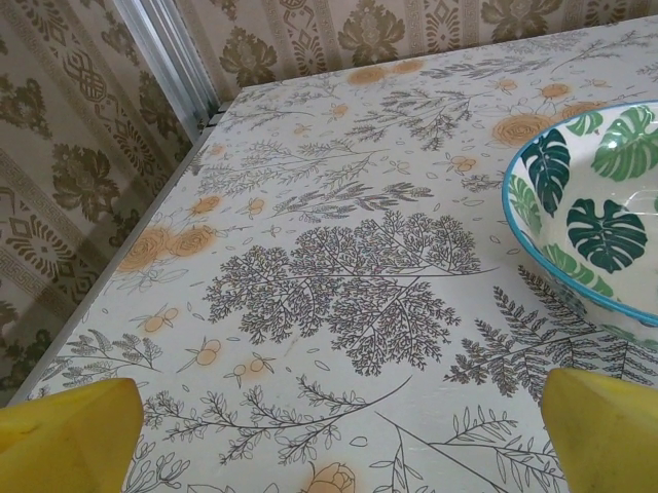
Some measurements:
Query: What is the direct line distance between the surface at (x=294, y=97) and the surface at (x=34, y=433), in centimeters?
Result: 38.5 cm
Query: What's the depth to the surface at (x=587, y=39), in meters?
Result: 0.340 m
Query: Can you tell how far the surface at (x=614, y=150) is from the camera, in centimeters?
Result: 18.2 cm
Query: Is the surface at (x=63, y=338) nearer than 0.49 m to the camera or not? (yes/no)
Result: yes
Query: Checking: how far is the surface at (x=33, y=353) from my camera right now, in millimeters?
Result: 301 mm
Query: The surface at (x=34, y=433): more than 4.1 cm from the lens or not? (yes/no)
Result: yes
